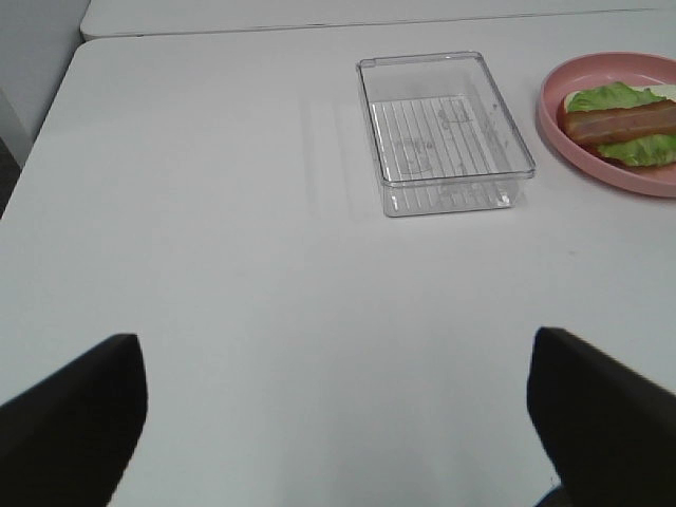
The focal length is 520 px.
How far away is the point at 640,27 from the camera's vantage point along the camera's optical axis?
0.682 m

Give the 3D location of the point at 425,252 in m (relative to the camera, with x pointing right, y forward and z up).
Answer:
(0.077, 0.451, -0.020)

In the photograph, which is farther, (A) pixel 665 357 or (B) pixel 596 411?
(A) pixel 665 357

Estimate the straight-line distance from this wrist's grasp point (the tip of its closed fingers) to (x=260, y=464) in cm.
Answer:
25.4

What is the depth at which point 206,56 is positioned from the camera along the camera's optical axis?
2.135 ft

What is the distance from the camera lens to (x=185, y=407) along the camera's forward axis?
0.364 metres

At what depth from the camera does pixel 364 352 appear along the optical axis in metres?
0.389

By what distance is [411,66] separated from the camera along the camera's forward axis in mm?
561

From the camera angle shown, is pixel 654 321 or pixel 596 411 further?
pixel 654 321

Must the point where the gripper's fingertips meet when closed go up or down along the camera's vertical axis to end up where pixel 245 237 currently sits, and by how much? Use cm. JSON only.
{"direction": "up", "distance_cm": 2.6}

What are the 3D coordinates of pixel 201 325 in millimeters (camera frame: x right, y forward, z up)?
(-105, 405, -74)

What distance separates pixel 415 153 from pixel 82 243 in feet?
1.063

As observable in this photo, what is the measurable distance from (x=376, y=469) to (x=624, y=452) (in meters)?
0.276

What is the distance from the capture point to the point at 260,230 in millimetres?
467

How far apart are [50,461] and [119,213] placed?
43.1 cm

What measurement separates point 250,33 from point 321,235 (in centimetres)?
35.6

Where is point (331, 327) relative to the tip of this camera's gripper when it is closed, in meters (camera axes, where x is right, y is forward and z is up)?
(-0.004, 0.282, -0.044)

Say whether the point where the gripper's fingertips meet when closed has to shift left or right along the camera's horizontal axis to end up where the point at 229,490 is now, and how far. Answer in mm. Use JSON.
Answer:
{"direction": "left", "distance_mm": 66}

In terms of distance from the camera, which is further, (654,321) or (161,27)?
(161,27)

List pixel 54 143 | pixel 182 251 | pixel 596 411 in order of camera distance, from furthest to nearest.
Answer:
pixel 54 143
pixel 182 251
pixel 596 411

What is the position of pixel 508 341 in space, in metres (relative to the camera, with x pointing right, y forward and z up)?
(0.130, 0.394, -0.084)

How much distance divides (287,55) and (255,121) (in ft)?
0.437

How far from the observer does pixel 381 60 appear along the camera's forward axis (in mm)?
551

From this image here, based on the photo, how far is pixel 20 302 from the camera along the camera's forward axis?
1.381 ft

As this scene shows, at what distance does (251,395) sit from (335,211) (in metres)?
0.185

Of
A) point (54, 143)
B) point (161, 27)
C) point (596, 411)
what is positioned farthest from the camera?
point (161, 27)

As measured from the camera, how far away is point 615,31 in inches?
26.65
